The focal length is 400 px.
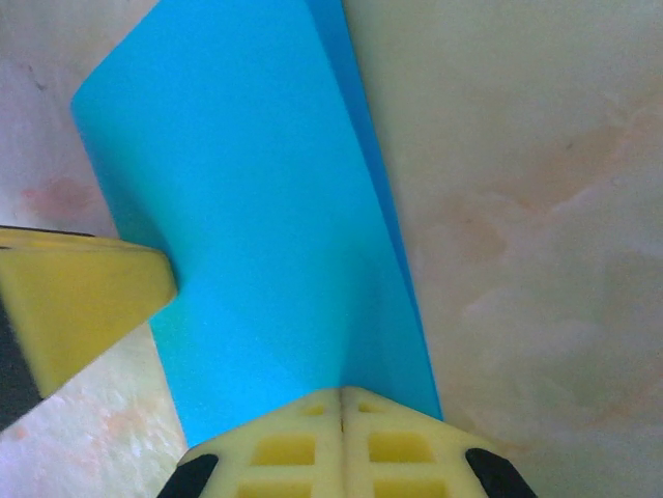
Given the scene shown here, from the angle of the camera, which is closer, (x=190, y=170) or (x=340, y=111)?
(x=340, y=111)

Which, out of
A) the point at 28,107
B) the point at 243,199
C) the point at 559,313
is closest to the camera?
the point at 559,313

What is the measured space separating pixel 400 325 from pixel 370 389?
18 mm

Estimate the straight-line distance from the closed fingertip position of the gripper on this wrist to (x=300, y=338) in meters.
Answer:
0.018

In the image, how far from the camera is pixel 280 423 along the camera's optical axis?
7.4cm

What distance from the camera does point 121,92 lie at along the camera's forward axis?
0.109 m

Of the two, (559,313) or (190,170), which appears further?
(190,170)

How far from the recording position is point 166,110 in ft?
0.329

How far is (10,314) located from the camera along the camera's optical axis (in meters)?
0.085

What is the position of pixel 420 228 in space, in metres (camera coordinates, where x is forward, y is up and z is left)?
(0.073, 0.004, -0.015)

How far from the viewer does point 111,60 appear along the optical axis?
0.108 metres

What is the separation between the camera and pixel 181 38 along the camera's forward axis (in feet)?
0.295

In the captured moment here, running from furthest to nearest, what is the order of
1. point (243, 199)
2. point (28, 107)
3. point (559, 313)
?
point (28, 107)
point (243, 199)
point (559, 313)

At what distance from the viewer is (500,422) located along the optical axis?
0.073 meters

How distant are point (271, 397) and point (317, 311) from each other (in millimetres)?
34

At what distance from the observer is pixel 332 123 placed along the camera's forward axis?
0.074 meters

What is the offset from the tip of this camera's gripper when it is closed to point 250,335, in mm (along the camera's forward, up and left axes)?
(13, 14, 24)

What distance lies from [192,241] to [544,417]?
0.090 m

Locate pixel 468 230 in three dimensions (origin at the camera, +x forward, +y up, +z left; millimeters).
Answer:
(68, 3, -23)

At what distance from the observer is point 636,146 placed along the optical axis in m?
0.052

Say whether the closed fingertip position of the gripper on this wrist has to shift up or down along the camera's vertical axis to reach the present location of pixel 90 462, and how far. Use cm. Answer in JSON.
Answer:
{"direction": "down", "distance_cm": 8.3}

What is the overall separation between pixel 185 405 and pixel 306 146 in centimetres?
10.4

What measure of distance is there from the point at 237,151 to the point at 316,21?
0.032 metres

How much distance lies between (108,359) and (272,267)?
121 mm

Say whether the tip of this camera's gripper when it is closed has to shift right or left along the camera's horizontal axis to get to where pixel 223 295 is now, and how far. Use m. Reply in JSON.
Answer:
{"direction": "left", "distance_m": 0.032}

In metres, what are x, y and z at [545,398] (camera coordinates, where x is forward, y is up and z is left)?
(0.068, -0.025, -0.036)

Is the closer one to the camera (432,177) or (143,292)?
(432,177)
